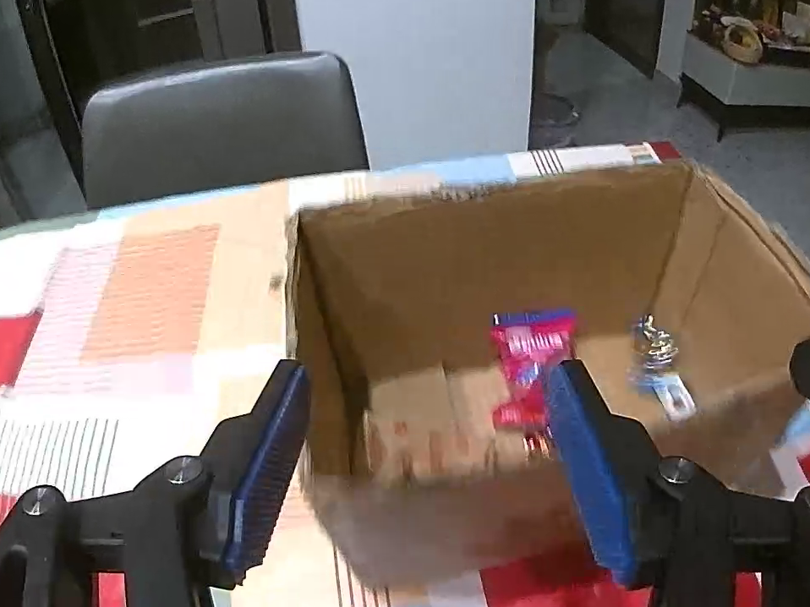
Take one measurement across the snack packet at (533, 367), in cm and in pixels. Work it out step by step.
True size ~ 7.9 cm
Endpoints: (533, 311), (535, 434)
Apparent size = sqrt((535 - 533)**2 + (434 - 311)**2) = 123 px
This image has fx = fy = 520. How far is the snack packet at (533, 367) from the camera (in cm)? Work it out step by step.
Distance from the camera = focal length * true size / apparent size = 520 * 7.9 / 123 = 33.4 cm
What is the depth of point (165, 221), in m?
0.509
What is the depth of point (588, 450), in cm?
8.6
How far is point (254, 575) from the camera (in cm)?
24.4
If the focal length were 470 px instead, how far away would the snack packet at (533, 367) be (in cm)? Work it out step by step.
Distance from the camera = focal length * true size / apparent size = 470 * 7.9 / 123 = 30.2 cm
